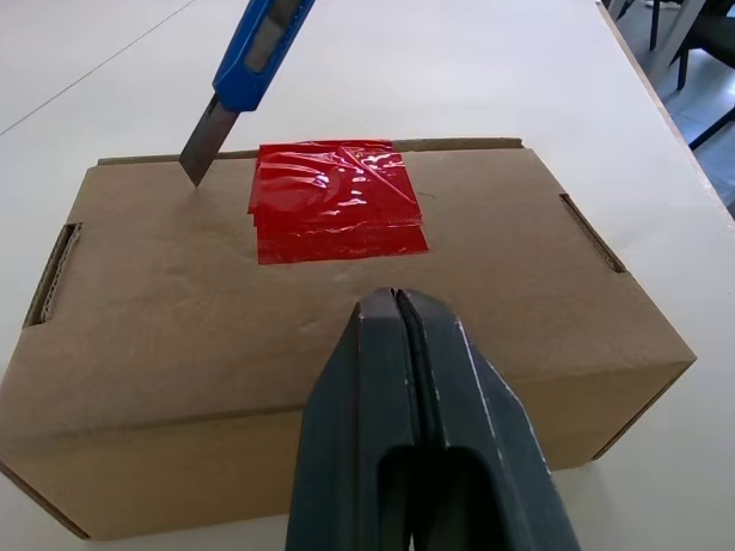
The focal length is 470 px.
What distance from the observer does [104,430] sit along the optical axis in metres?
0.086

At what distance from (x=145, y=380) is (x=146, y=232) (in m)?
0.050

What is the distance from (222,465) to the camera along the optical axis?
0.101m

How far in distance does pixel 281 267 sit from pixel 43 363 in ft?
0.181

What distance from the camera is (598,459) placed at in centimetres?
14.7

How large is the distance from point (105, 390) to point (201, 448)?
0.022 m

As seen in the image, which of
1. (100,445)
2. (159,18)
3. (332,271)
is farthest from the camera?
(159,18)

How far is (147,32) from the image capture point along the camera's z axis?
0.386 metres

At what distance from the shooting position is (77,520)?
11.1cm

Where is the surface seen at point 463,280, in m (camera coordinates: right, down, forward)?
(0.025, 0.001, 0.121)

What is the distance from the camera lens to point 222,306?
109 millimetres

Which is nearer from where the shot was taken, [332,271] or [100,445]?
[100,445]

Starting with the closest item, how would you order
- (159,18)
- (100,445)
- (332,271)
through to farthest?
(100,445) → (332,271) → (159,18)

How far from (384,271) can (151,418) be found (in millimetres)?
63

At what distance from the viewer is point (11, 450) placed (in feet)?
0.276

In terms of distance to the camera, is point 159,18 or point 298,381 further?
point 159,18

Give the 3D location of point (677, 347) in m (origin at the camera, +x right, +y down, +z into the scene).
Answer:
(0.072, 0.017, 0.109)

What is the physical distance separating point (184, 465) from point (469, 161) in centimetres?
12.7

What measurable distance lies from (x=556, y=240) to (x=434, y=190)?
4.0cm

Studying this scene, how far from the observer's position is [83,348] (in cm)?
9.8

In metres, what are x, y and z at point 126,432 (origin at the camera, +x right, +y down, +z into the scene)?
(-0.045, 0.029, 0.087)

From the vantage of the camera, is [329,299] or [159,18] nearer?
[329,299]

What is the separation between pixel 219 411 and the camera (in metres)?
0.090
